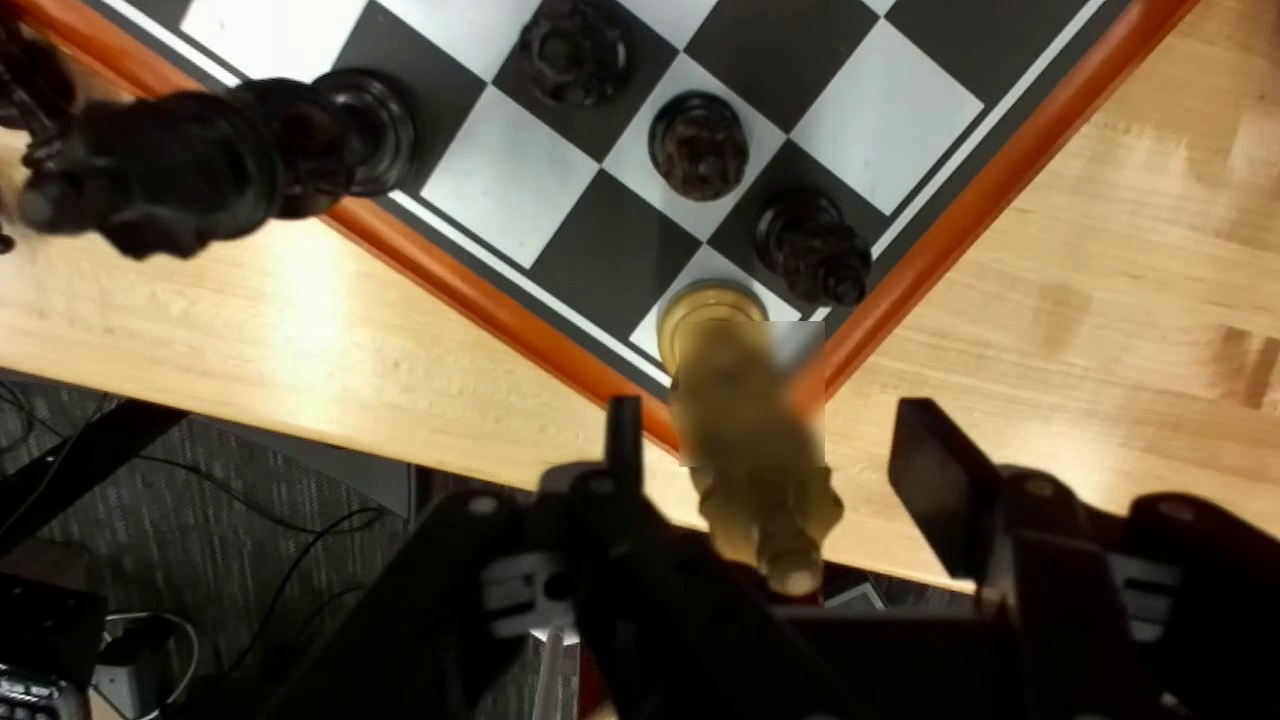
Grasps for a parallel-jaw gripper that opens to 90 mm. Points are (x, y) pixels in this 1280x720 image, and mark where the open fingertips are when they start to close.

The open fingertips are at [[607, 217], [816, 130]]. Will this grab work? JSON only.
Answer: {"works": true}

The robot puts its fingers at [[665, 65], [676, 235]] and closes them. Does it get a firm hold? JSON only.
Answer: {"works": true}

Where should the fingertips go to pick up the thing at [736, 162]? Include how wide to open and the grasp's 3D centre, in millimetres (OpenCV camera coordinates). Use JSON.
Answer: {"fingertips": [[625, 187], [778, 111]], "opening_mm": 44, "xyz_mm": [16, -55, 193]}

